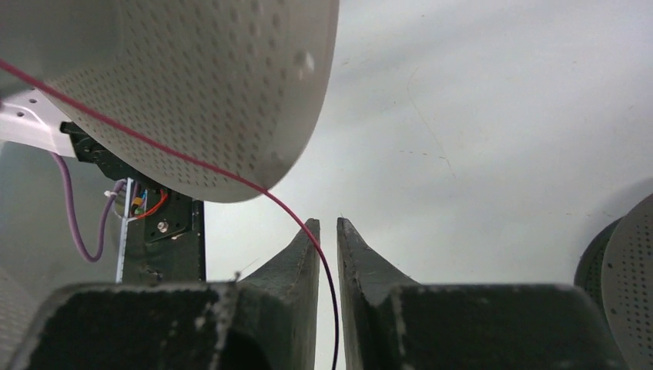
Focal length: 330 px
What's the forward offset of the grey spool seen at (627, 271) from the fingertips along the tool axis in centimeters? Number only.
1.4
Identify whether the grey spool seen at (627, 271) is left or right of the gripper in the image.
right
